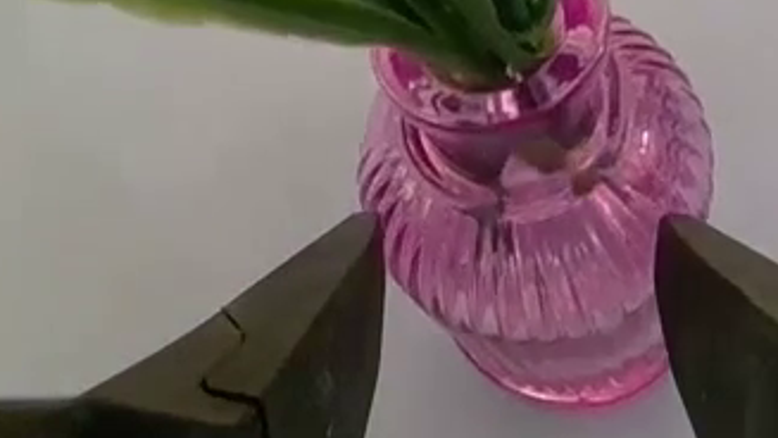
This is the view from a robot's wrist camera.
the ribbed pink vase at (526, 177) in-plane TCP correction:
0.1 cm to the right; 0.6 cm up.
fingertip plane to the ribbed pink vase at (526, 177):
1.2 cm.
